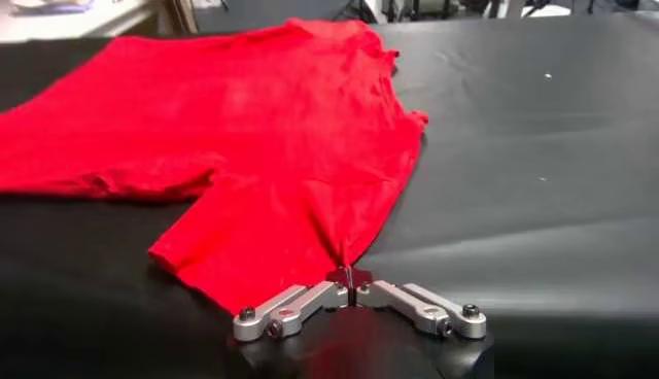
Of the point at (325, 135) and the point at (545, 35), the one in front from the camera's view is the point at (325, 135).
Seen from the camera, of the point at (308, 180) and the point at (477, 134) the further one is the point at (477, 134).
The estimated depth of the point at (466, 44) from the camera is 51.4 cm.
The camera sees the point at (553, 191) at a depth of 29.0 cm.
